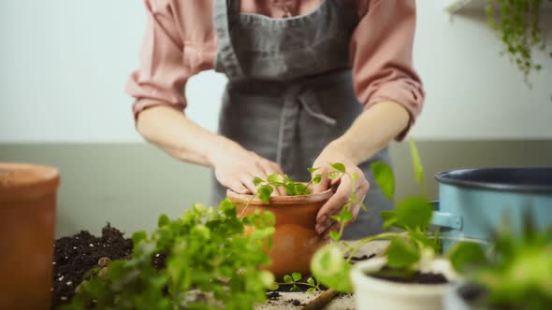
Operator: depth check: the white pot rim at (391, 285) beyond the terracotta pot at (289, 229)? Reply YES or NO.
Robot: NO
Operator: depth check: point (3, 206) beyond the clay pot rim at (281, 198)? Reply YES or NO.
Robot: NO
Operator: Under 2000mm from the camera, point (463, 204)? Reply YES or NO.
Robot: YES
